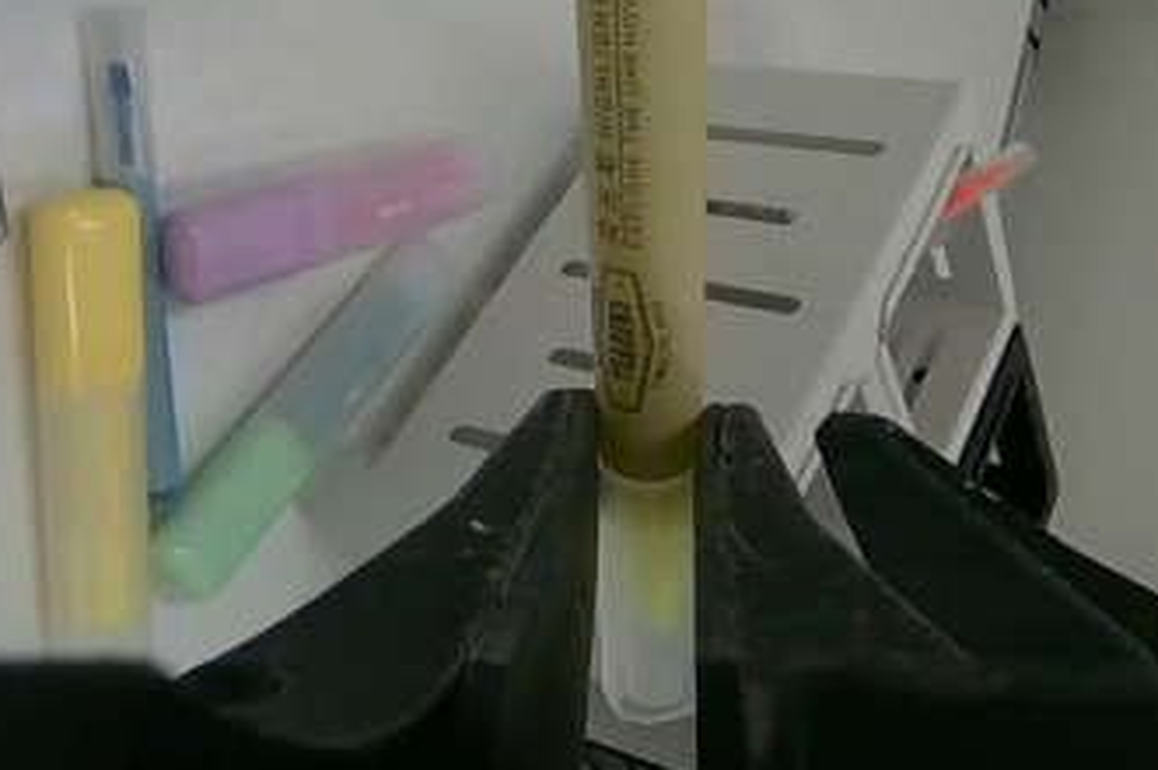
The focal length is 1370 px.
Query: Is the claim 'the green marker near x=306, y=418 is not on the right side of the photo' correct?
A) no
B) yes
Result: B
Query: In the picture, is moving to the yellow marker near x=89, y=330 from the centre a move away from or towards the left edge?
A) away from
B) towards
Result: B
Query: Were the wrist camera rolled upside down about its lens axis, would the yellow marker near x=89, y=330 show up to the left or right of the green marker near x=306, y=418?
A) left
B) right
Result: B
